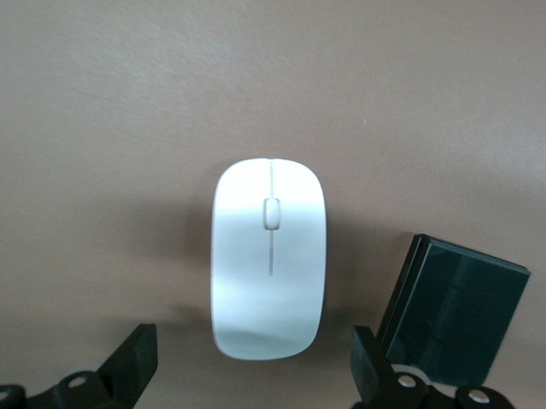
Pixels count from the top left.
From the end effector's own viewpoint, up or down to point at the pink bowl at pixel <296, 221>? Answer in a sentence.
I can't tell, because I don't see any pink bowl.
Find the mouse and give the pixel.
<270, 256>
